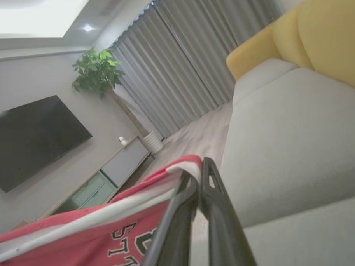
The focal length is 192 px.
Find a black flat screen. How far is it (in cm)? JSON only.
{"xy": [19, 141], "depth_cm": 189.9}
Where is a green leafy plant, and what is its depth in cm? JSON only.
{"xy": [97, 73], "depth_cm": 288.0}
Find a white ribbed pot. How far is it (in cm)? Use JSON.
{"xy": [153, 142], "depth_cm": 339.9}
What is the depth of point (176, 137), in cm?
354.2
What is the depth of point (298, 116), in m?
0.661
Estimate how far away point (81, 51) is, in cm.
320.8
